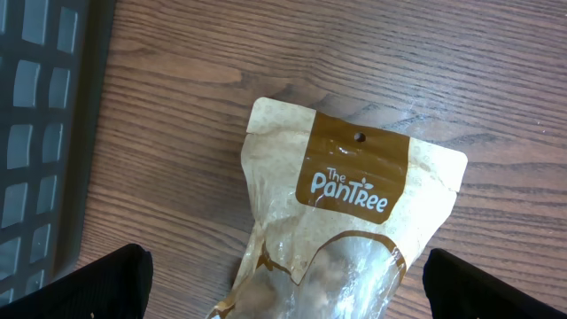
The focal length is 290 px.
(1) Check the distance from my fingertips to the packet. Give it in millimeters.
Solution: 101
